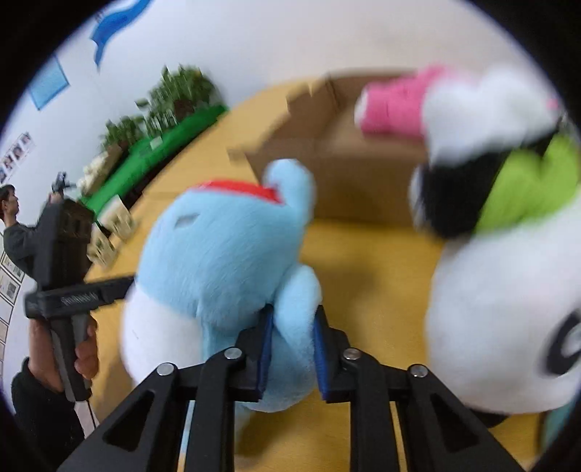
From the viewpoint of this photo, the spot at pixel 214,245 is 101 millimetres away.
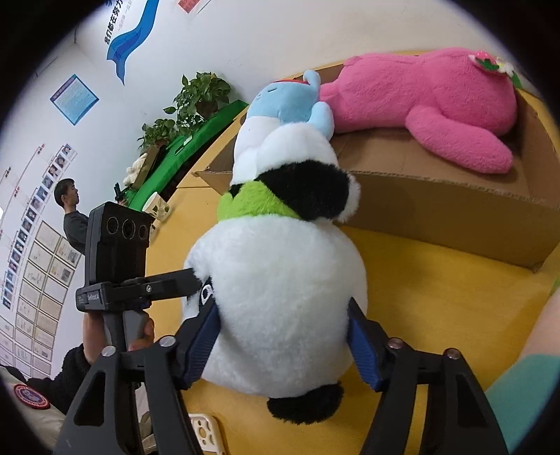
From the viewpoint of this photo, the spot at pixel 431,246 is 165 millimetres away.
